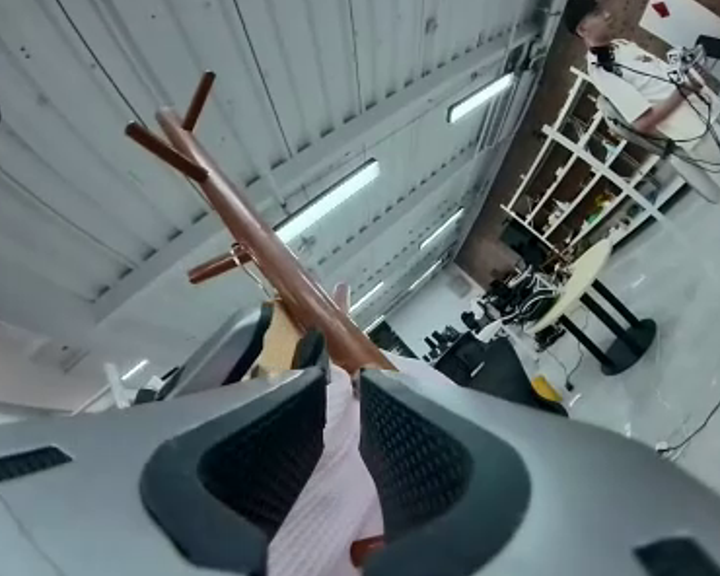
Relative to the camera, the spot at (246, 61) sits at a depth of 1.23 metres.
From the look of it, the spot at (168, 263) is 1.84 metres from the camera.
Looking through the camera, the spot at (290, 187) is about 2.05 metres away.
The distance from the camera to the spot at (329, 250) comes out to 3.57 metres.
